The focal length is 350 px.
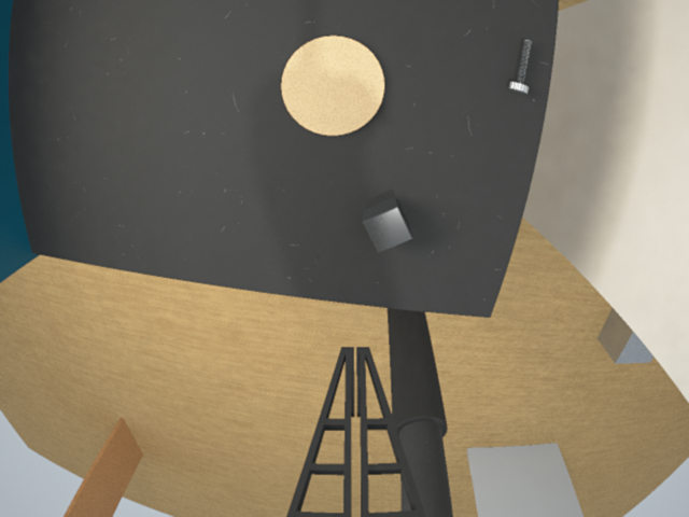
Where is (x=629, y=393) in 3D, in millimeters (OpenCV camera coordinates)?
(1973, 936, 1740)

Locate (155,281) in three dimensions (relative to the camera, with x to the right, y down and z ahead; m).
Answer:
(-0.937, 0.115, 1.566)

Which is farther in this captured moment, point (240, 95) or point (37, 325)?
point (37, 325)

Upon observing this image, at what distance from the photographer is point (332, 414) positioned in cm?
188.0

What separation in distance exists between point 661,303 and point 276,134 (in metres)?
0.581

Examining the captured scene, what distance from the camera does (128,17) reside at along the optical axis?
284mm

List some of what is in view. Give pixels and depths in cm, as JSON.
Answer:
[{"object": "block", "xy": [387, 224], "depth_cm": 33.9}, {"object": "bolt", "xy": [522, 70], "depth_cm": 28.2}, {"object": "coaster", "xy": [333, 85], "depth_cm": 31.4}]

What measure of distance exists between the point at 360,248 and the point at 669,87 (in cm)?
56.3

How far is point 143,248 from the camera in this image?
16.35 inches

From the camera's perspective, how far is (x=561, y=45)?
2.161ft

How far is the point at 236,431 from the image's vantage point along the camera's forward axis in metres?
2.053

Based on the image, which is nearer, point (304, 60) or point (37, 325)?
point (304, 60)

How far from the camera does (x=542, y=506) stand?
152.2 centimetres

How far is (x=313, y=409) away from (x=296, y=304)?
73.4 cm

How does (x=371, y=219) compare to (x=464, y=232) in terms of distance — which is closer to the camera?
(x=371, y=219)

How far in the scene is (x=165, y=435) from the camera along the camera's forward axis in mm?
2210

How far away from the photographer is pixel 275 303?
5.119 ft

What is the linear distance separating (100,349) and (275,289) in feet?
7.041
